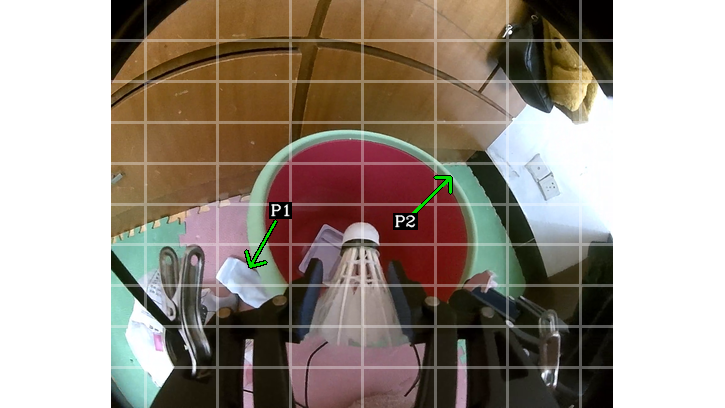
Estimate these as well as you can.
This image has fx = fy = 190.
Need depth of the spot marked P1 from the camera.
337 mm.
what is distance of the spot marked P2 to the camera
229 mm.
